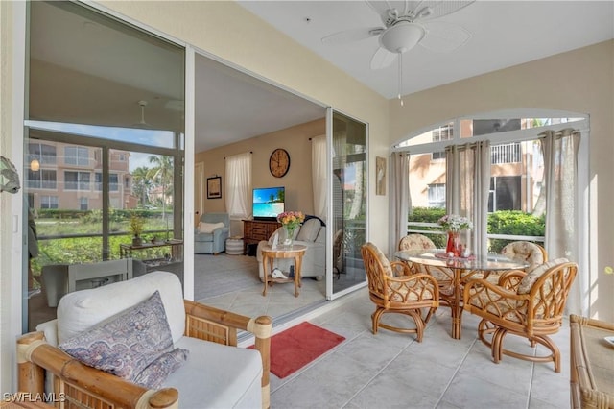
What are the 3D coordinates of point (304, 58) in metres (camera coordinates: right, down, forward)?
(-0.03, -1.72, 3.22)

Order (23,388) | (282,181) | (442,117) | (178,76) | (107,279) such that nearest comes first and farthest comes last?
1. (23,388)
2. (107,279)
3. (178,76)
4. (442,117)
5. (282,181)

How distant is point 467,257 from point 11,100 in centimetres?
385

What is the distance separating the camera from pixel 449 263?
9.11 feet

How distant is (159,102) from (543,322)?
341 centimetres

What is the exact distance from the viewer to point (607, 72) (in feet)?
10.0

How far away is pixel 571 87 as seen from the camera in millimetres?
3275

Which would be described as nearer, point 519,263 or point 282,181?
point 519,263

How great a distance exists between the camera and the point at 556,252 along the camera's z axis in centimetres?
331

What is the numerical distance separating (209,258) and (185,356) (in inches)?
206

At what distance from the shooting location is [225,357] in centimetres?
148

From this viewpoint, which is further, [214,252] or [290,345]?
[214,252]

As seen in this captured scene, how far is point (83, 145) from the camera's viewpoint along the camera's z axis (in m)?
1.68

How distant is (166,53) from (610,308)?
5.02 metres

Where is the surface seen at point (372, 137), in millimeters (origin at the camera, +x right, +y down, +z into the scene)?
(1067, -1082, 4457)

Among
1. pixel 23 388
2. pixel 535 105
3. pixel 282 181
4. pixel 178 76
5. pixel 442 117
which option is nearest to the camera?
pixel 23 388

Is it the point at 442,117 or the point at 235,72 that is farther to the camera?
the point at 442,117

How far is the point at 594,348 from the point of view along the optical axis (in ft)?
4.95

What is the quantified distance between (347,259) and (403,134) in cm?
233

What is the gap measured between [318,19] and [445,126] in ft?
8.68

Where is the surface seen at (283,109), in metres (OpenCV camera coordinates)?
(-0.43, -1.75, 5.08)

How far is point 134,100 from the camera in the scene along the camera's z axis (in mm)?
1899

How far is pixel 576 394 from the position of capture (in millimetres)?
1282
